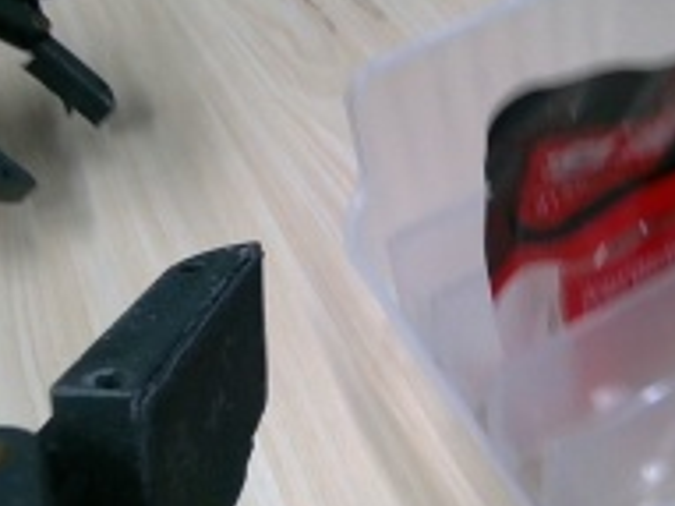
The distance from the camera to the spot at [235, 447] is 0.089 m.
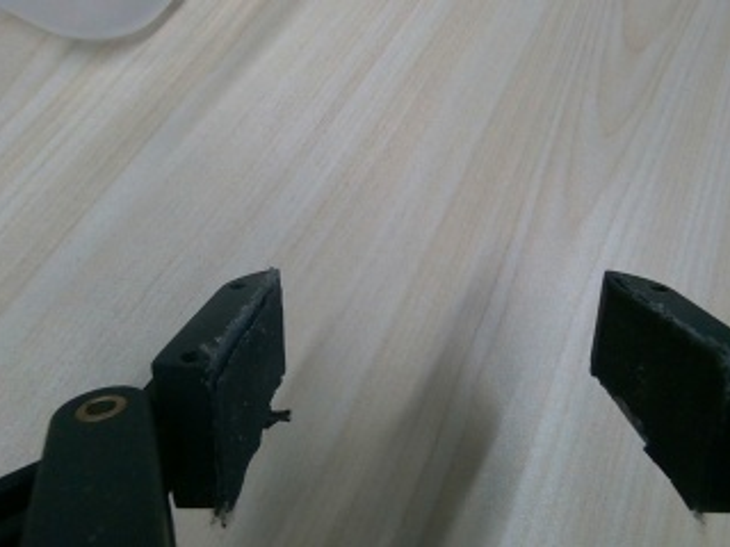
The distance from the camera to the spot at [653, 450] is 0.078 m.
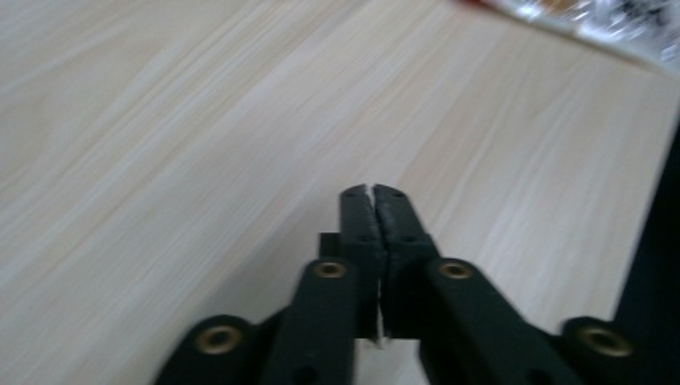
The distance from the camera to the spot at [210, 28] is 0.180 m.
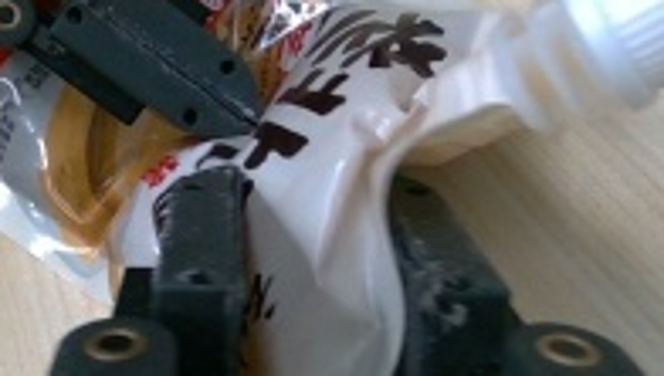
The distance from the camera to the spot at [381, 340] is 0.076 m.
